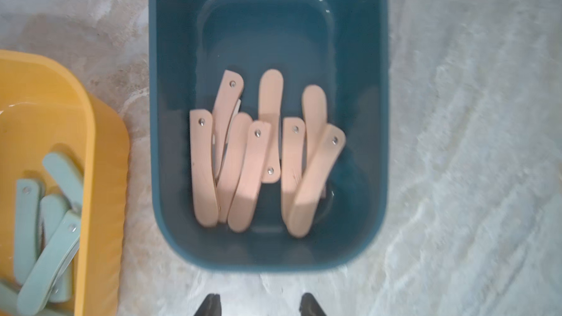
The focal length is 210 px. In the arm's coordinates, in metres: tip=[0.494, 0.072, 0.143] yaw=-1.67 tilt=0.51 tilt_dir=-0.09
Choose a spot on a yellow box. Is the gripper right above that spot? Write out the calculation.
Yellow box: at (34, 112)
Where the gripper would land: (260, 242)
Gap right in the picture: about -0.228 m
Gap up in the picture: about 0.118 m
Picture right, in the arm's axes = (cos(yaw), sin(yaw)) = (cos(-1.67), sin(-1.67)) = (-0.099, -0.995)
Picture up, in the arm's axes = (-sin(yaw), cos(yaw)) = (0.995, -0.099)
Move = gap right * picture right + gap up * picture up = -0.228 * (-0.099, -0.995) + 0.118 * (0.995, -0.099) = (0.140, 0.215) m
Target = tip + move = (0.494, 0.072) + (0.140, 0.215) = (0.634, 0.287) m
Length of the move = sqrt(0.140^2 + 0.215^2) = 0.257 m
Lined up (within 0.02 m)? 0.257 >= 0.02, so no
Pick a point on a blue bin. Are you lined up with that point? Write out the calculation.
Blue bin: at (310, 30)
Where the gripper would land: (260, 242)
Gap right in the picture: about 0.047 m
Gap up in the picture: about 0.195 m
Picture right, in the arm's axes = (cos(yaw), sin(yaw)) = (cos(-1.67), sin(-1.67)) = (-0.099, -0.995)
Picture up, in the arm's axes = (-sin(yaw), cos(yaw)) = (0.995, -0.099)
Move = gap right * picture right + gap up * picture up = 0.047 * (-0.099, -0.995) + 0.195 * (0.995, -0.099) = (0.189, -0.066) m
Target = tip + move = (0.494, 0.072) + (0.189, -0.066) = (0.683, 0.006) m
Length of the move = sqrt(0.189^2 + (-0.066)^2) = 0.200 m
Lined up (within 0.02 m)? 0.200 >= 0.02, so no
